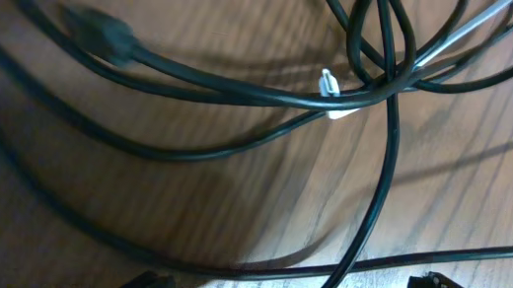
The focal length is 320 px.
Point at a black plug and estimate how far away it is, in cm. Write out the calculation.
Location: (101, 34)
Edge pixels: (61, 15), (133, 50)
Size in pixels = √((133 - 61)² + (50 - 15)²) = 80 px
True size ≈ 2.7 cm
Depth = focal length × true size / size in pixels = 320 × 2.7 / 80 = 10.8 cm
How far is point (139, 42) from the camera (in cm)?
12.3
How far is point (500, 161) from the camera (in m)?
0.20
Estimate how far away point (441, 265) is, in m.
0.18
